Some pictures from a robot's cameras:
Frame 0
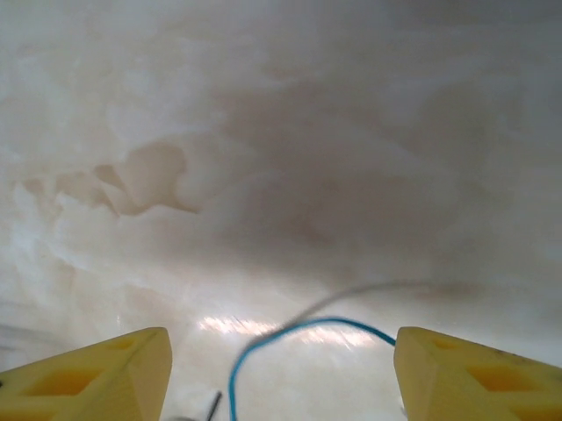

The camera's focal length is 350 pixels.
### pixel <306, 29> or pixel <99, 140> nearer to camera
pixel <306, 29>

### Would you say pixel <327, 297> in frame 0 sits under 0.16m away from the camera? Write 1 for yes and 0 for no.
1

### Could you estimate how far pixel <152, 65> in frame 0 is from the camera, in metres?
about 0.121m

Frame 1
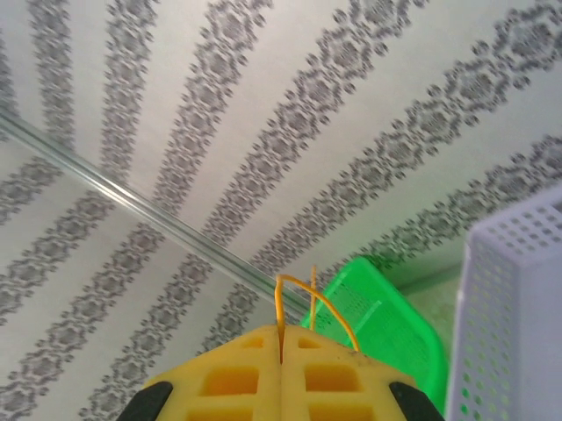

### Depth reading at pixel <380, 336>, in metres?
about 0.603m

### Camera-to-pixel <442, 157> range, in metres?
about 0.446m

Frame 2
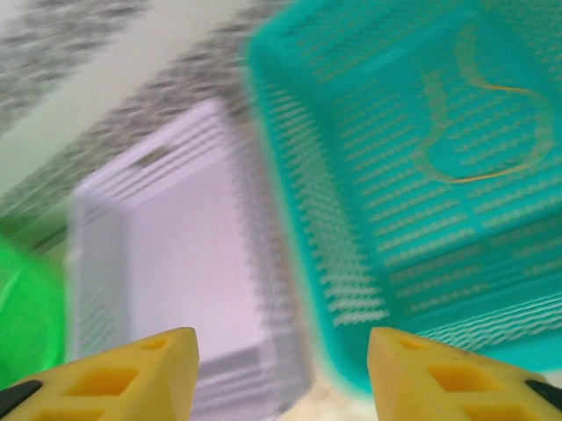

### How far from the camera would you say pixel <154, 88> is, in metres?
about 0.438m

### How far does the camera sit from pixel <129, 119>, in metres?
about 0.471m

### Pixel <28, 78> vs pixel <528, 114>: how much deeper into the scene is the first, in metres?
about 0.081m

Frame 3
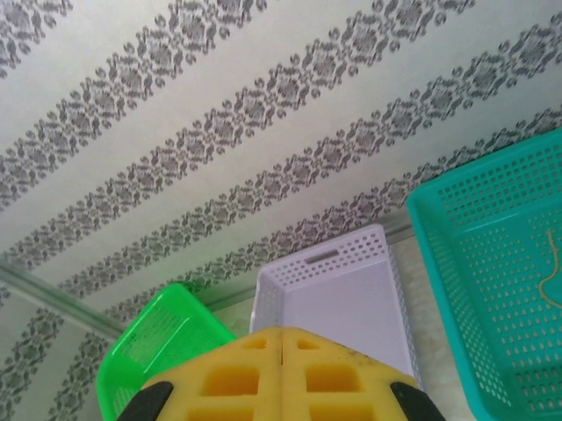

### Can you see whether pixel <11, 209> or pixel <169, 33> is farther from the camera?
pixel <11, 209>

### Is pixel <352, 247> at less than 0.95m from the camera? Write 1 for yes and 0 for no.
1

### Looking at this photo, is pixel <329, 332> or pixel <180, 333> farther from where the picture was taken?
pixel <180, 333>

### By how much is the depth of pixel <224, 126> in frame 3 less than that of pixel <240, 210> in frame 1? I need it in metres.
0.167m

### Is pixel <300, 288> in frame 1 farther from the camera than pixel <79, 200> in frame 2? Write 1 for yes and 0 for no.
1

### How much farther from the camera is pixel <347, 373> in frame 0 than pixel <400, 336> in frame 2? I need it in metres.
0.040m

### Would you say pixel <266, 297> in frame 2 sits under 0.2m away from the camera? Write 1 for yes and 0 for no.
0

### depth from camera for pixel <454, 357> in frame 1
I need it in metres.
about 0.340m

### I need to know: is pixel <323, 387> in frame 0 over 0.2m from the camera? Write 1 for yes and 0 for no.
0

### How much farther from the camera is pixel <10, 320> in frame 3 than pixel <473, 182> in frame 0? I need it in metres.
0.647m

